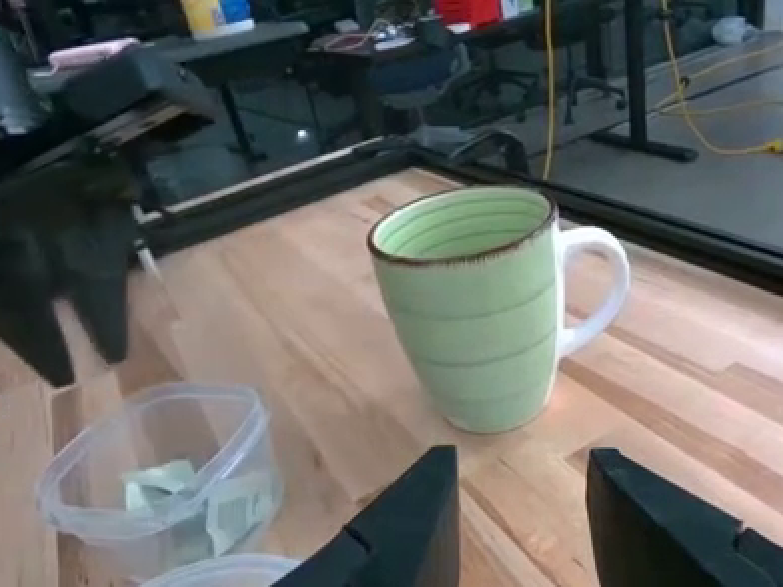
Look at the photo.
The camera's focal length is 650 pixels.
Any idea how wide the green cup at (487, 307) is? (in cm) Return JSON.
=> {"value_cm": 11.6}
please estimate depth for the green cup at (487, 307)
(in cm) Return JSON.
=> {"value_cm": 28.4}
